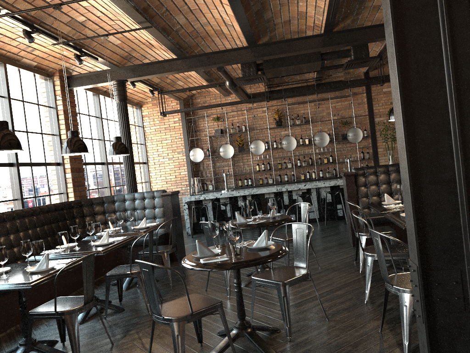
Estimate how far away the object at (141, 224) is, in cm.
562.2
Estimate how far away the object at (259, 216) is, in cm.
532.6
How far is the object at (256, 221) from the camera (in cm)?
482.2
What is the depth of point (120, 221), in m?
5.454
